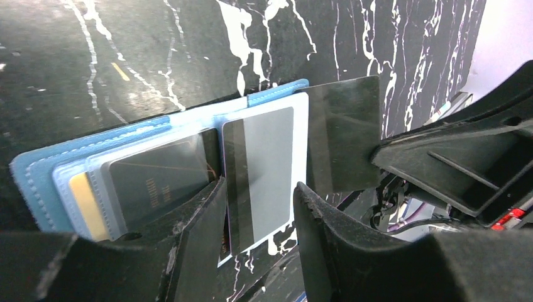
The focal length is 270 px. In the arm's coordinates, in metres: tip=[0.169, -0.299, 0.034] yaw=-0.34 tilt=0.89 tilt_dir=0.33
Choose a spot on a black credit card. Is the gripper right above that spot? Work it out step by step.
Black credit card: pixel (159, 176)
Going straight down, the gripper lands at: (242, 178)
Gap right in the image: about -0.047 m
Gap up in the image: about 0.015 m
Image right, in the arm's axes = (cos(yaw), sin(yaw)) = (cos(-0.34), sin(-0.34)) = (0.943, -0.333)
Image up, in the arm's axes = (-sin(yaw), cos(yaw)) = (0.333, 0.943)
Move = gap right * image right + gap up * image up = -0.047 * (0.943, -0.333) + 0.015 * (0.333, 0.943) = (-0.039, 0.030) m
Goal = tip + move = (0.169, -0.299) + (-0.039, 0.030) = (0.130, -0.269) m
Distance to move = sqrt((-0.039)^2 + 0.030^2) = 0.049 m
Lined up (within 0.02 m)? 0.049 >= 0.02, so no
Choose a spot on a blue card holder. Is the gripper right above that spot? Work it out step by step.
Blue card holder: pixel (32, 166)
Going straight down, the gripper lands at: (242, 178)
Gap right in the image: about -0.089 m
Gap up in the image: about 0.032 m
Image right, in the arm's axes = (cos(yaw), sin(yaw)) = (cos(-0.34), sin(-0.34)) = (0.943, -0.333)
Image up, in the arm's axes = (-sin(yaw), cos(yaw)) = (0.333, 0.943)
Move = gap right * image right + gap up * image up = -0.089 * (0.943, -0.333) + 0.032 * (0.333, 0.943) = (-0.073, 0.060) m
Goal = tip + move = (0.169, -0.299) + (-0.073, 0.060) = (0.096, -0.239) m
Distance to move = sqrt((-0.073)^2 + 0.060^2) = 0.094 m
Lined up (within 0.02 m)? 0.094 >= 0.02, so no
